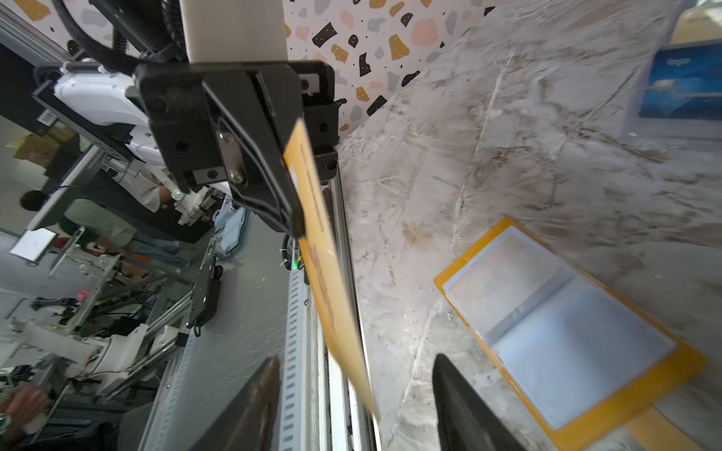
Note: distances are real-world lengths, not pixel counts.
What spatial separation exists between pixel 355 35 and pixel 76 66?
472 millimetres

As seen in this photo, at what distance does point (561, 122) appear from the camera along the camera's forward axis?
0.292 m

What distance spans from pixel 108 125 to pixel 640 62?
25.84 inches

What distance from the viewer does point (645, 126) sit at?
0.233m

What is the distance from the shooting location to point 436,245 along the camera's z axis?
0.318 m

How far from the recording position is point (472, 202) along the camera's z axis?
314mm

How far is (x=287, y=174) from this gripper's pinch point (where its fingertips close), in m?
0.072

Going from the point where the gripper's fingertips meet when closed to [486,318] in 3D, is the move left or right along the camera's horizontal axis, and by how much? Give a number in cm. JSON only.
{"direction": "right", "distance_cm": 12.1}

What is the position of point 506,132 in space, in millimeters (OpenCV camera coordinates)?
(199, -111, 333)

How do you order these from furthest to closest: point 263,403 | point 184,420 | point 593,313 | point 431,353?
point 184,420, point 431,353, point 593,313, point 263,403

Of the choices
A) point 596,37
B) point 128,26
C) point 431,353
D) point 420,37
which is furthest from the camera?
point 420,37

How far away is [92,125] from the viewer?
0.343 metres

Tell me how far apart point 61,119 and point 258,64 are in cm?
38.1

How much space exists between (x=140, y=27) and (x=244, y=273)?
1.718 ft

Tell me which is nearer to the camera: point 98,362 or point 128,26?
point 128,26

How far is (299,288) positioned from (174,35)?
0.357m

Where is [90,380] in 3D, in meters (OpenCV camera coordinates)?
(-0.740, 0.410, 0.703)

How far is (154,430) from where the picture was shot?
520mm

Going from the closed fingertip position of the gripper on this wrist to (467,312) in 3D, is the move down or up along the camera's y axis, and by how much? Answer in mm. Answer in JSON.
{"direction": "down", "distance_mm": 31}

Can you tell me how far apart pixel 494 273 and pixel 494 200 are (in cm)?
9.0

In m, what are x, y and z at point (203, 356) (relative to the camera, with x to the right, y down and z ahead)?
(-0.324, 0.266, 0.538)

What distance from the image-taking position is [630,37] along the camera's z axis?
290mm

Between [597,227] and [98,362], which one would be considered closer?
[597,227]

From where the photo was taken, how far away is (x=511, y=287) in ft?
0.760

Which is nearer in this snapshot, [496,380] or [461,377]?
[461,377]

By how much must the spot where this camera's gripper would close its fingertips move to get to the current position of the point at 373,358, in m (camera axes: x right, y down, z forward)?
(0.021, 0.098, 0.202)

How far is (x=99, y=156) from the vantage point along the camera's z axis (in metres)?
0.663
